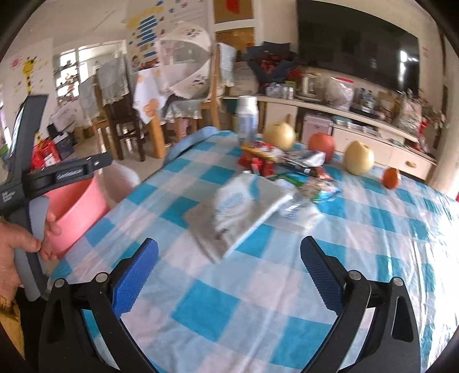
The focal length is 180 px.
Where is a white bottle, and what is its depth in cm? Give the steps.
Pixel: (247, 108)
Endpoints: (237, 119), (258, 119)
Size in the image = 258 − 237 = 21 px
Actual size ≈ 4.9 cm
Depth = focal length × actual size / size in the image = 180 × 4.9 / 21 = 42.0 cm
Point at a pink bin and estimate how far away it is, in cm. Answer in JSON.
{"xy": [79, 205], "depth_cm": 21.3}
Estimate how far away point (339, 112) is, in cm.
105.5
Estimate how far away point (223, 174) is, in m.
0.356
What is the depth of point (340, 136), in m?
1.135
